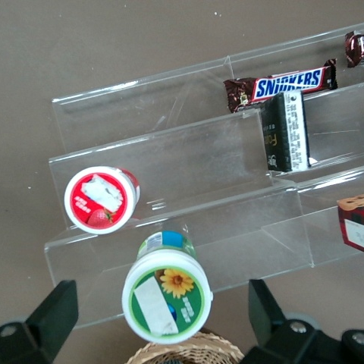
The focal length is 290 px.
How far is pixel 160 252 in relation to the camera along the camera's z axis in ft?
0.604

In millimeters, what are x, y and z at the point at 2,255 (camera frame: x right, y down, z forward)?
(-245, 99, 393)

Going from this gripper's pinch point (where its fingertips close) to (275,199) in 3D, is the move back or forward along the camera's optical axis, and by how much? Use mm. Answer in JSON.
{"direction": "forward", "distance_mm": 112}

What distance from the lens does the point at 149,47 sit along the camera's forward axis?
390 millimetres

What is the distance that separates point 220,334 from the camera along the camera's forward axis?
1.358ft

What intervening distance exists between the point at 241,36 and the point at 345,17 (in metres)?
0.149

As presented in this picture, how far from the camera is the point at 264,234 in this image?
0.879 ft

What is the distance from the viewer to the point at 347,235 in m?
0.253

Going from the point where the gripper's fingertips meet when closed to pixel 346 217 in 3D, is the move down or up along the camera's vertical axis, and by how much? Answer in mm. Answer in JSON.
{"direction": "up", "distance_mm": 23}

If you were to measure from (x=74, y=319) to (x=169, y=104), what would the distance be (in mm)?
311

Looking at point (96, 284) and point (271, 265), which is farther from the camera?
point (96, 284)

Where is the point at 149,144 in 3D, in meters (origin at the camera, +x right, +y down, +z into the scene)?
(-0.043, -0.049, 0.383)

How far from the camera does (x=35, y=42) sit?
0.382m

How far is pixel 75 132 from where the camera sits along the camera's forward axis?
39.0 cm

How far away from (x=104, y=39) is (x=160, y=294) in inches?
13.58

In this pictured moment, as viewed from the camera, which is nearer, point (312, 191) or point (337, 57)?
point (312, 191)

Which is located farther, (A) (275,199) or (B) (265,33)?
(B) (265,33)

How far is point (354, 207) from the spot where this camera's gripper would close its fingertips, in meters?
0.173

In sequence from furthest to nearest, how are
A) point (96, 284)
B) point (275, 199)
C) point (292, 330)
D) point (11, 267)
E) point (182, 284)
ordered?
point (11, 267), point (96, 284), point (275, 199), point (182, 284), point (292, 330)

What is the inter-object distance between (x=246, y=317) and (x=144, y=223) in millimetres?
251

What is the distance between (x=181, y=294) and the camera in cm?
17.4

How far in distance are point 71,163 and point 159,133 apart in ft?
0.390

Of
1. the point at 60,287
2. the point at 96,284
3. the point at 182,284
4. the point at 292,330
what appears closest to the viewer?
the point at 292,330

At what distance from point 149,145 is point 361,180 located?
24.3 centimetres

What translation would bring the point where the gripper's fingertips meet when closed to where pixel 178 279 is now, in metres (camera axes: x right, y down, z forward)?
(0.007, 0.005, 0.020)

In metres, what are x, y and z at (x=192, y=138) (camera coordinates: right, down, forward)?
(0.014, -0.058, 0.386)

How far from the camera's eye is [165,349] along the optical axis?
37.1cm
